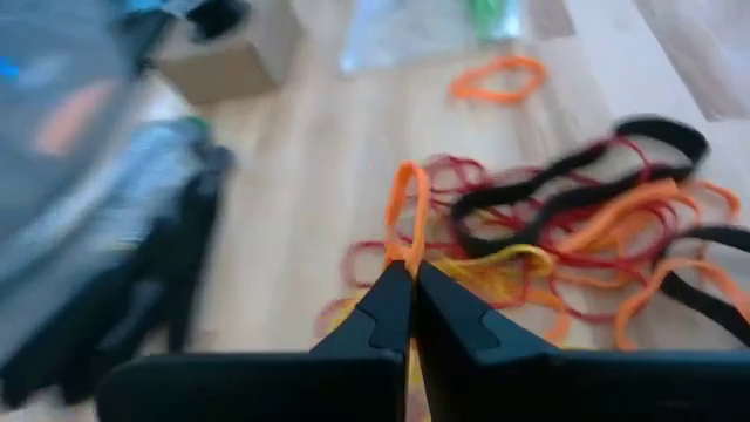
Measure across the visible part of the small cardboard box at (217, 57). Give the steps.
Actual size ≈ 14.1 cm
Edges: (163, 74), (301, 33)
Size in pixels = √((301 − 163)² + (74 − 33)²) = 144 px
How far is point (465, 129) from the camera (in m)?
0.268
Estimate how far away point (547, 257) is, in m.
0.188
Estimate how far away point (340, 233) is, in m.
0.246
